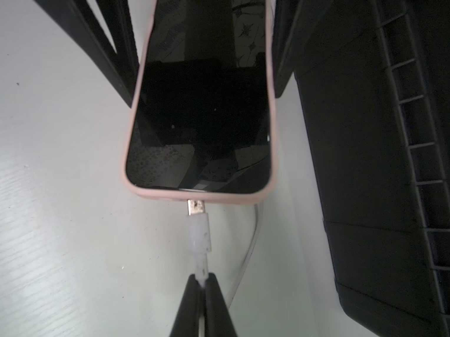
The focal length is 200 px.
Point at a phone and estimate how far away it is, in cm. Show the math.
Location: (201, 122)
Edges: (132, 102), (274, 102)
Size in pixels = 274 - 132 = 142 px
Actual size ~ 6.8 cm
Depth = focal length * actual size / size in pixels = 200 * 6.8 / 142 = 9.6 cm
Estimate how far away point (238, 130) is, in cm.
9.0
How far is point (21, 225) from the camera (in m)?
0.149
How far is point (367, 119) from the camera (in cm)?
18.2
